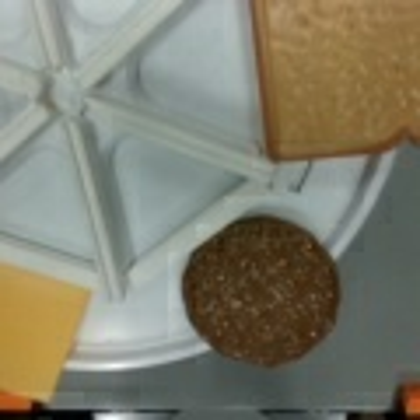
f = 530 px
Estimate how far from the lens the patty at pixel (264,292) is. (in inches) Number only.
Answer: 9.7
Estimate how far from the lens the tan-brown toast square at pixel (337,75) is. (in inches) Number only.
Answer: 7.9
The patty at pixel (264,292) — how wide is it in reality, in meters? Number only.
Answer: 0.072
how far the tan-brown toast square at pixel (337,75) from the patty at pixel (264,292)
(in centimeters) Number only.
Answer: 10.2
